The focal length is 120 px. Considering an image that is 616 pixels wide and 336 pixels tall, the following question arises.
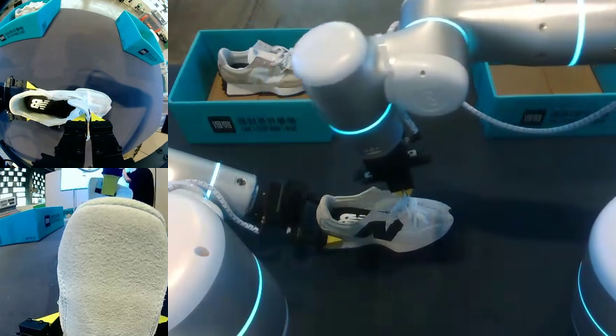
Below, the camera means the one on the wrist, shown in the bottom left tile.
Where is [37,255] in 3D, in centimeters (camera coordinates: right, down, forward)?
(-13.8, 0.7, 33.0)

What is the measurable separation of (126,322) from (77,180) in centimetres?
193.3

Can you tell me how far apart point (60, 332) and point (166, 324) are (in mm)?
83

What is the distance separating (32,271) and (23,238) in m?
0.305

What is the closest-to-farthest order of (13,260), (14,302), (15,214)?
1. (14,302)
2. (13,260)
3. (15,214)

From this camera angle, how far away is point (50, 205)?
2432 millimetres

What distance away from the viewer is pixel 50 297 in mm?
165

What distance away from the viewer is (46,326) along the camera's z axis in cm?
6.6

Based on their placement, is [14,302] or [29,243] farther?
[29,243]

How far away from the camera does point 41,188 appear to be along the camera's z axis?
531.7cm

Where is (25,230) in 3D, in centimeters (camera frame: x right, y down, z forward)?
(-26.0, -10.0, 46.8)

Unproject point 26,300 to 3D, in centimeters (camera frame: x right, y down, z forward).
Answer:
(-9.5, 7.2, 16.2)

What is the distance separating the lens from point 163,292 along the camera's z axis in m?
0.052

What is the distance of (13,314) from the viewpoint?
0.435ft

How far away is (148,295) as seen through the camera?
0.171 ft

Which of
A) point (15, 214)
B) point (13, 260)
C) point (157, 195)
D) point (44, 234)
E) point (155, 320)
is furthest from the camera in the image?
point (157, 195)

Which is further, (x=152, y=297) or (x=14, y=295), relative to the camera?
(x=14, y=295)

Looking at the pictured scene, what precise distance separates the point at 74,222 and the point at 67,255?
0.018 metres

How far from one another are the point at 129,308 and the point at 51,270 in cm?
21.5

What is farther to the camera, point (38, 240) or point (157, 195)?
point (157, 195)

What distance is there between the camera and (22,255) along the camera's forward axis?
347 millimetres

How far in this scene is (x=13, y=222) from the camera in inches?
18.03

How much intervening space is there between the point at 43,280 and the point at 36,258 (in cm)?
12.0
